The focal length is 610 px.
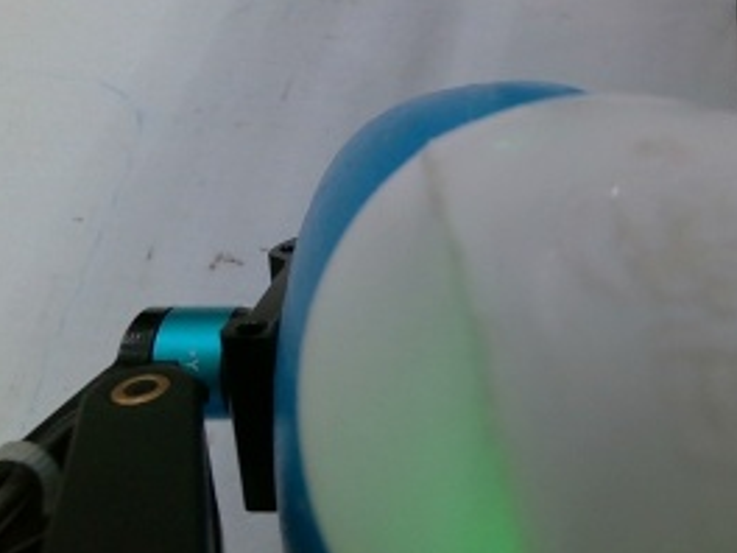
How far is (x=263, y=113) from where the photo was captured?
312 mm

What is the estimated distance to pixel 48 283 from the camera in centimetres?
28.5

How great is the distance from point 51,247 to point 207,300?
7.7 centimetres

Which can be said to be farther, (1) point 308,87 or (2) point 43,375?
(1) point 308,87

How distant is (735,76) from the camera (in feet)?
1.002

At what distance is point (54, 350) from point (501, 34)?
0.266 meters

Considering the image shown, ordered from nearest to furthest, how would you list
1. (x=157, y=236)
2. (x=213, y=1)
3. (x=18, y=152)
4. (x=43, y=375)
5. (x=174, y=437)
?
1. (x=174, y=437)
2. (x=43, y=375)
3. (x=157, y=236)
4. (x=18, y=152)
5. (x=213, y=1)

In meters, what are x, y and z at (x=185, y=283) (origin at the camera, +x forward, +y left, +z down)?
(0.281, 0.080, 0.003)

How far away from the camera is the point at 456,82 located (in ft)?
1.025

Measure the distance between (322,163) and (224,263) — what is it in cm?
6.7

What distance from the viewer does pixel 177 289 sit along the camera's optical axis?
281 millimetres

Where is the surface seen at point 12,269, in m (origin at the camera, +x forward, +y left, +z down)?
(0.289, 0.156, -0.003)

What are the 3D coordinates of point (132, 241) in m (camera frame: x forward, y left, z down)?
(0.291, 0.106, -0.016)

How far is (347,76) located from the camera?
0.317 m

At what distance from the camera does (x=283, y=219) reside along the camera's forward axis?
0.290 m

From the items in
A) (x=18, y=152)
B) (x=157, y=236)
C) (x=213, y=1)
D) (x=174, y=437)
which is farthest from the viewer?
(x=213, y=1)

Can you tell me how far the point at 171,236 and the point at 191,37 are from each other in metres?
0.116

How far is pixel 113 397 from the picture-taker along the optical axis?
0.080 meters

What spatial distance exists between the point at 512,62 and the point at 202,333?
27.3 centimetres

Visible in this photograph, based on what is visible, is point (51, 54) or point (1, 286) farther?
point (51, 54)

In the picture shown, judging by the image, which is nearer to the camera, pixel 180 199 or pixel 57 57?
pixel 180 199

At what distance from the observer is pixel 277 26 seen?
1.088ft

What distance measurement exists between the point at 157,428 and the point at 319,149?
0.242 metres
